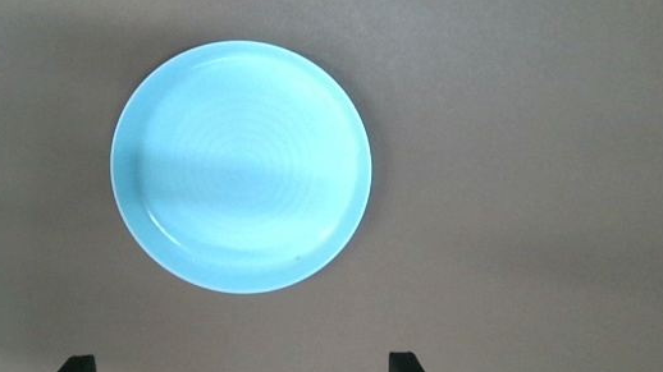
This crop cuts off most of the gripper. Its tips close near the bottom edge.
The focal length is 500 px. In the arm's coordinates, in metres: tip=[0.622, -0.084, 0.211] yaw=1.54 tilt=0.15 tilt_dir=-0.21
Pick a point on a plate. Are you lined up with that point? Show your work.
Plate: at (242, 166)
Where the gripper would land: (266, 185)
Offset right in the picture ≈ -0.016 m
Offset up in the picture ≈ 0.015 m
Picture right, in the arm's axes = (cos(yaw), sin(yaw)) = (cos(1.54), sin(1.54)) = (0.031, 1.000)
Picture up, in the arm's axes = (-sin(yaw), cos(yaw)) = (-1.000, 0.031)
Move = offset right × picture right + offset up × picture up = -0.016 × (0.031, 1.000) + 0.015 × (-1.000, 0.031) = (-0.015, -0.016) m
Goal = tip + move = (0.622, -0.084) + (-0.015, -0.016) = (0.607, -0.100) m
Length of the move = √((-0.015)² + (-0.016)²) = 0.022 m
Lined up (within 0.02 m)? 0.022 ≥ 0.02, so no
